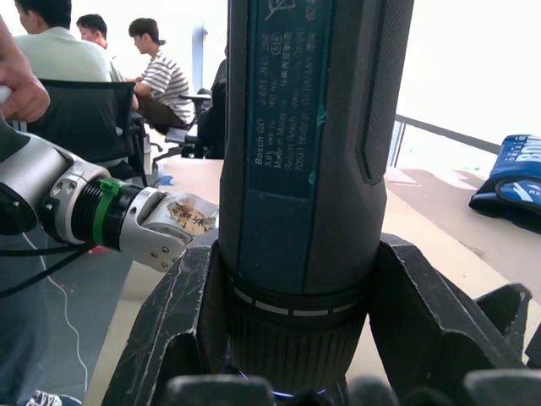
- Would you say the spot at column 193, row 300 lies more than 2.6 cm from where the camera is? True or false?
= true
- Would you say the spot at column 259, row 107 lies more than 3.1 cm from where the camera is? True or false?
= true
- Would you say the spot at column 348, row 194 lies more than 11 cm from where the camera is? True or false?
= false
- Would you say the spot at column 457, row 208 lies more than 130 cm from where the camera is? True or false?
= false
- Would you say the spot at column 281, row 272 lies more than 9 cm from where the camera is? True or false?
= false
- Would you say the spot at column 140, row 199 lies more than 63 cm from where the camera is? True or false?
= false
